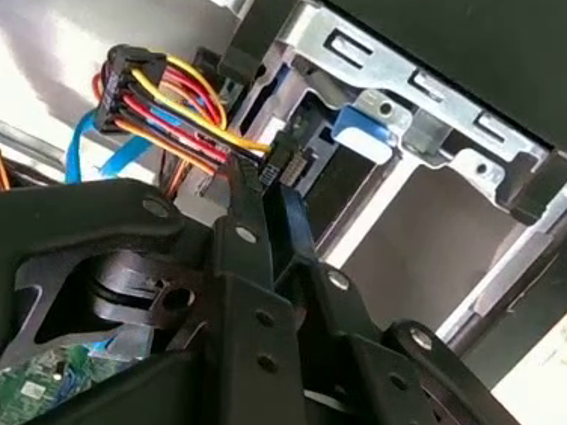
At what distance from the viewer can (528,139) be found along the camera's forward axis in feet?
0.55

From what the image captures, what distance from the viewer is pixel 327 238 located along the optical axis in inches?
7.48

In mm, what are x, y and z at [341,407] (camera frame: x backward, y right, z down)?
(-97, 9, 32)

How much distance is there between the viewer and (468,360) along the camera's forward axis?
0.19 m

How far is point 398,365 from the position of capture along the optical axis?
0.340ft

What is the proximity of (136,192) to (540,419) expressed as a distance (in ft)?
1.42

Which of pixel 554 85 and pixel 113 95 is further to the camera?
pixel 113 95

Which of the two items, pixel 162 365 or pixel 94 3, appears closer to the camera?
pixel 162 365

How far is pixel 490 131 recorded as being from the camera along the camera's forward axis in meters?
0.17

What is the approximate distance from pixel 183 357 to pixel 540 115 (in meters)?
0.12

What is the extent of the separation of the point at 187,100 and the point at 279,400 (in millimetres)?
150

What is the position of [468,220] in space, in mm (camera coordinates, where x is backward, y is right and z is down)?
(-238, 70, 3)

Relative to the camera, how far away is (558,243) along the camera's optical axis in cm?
18.1

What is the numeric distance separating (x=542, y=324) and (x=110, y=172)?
0.18 m

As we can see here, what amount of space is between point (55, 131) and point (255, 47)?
206 millimetres

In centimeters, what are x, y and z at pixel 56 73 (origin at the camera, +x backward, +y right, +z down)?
(-30.0, -11.7, -7.2)

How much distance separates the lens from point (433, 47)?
148 millimetres

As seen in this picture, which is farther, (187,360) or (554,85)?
(554,85)

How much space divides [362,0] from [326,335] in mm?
77

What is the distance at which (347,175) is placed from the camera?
0.18 metres

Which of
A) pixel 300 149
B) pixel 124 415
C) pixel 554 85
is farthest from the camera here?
pixel 300 149

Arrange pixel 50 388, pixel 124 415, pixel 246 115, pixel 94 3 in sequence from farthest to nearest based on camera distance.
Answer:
pixel 50 388 > pixel 94 3 > pixel 246 115 > pixel 124 415

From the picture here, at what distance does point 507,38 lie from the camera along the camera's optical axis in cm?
15.0
